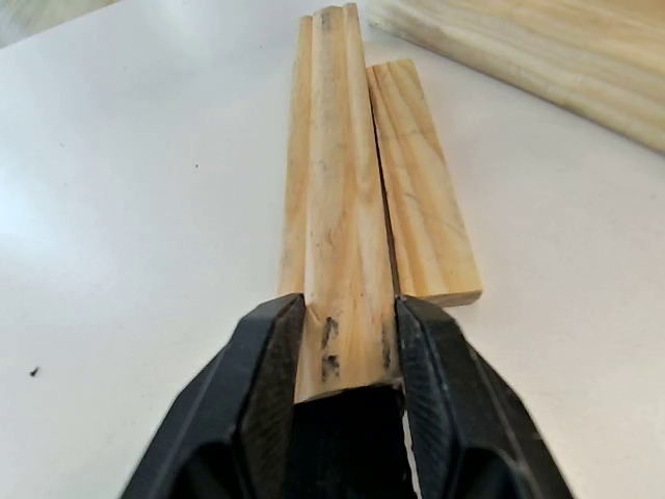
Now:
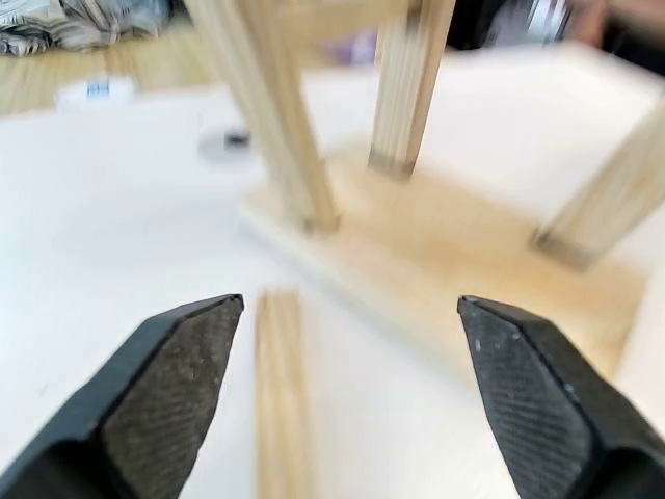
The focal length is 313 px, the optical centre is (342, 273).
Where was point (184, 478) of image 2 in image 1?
on the gripper
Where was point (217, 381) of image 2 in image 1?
on the gripper
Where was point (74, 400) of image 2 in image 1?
on the gripper
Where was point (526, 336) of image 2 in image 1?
on the gripper
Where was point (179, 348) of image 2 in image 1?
on the gripper
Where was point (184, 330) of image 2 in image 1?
on the gripper
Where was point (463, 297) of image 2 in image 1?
on the gripper
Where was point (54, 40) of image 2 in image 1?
out of view
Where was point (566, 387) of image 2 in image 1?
on the gripper
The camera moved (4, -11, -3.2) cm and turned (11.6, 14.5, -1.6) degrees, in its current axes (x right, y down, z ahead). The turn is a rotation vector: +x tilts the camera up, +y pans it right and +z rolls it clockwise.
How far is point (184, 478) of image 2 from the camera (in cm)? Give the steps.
In image 1: it moves with the camera, so can't triangulate
Depth ≈ 7.0 cm
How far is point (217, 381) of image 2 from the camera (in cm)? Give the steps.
In image 1: it moves with the camera, so can't triangulate
Depth ≈ 8.6 cm
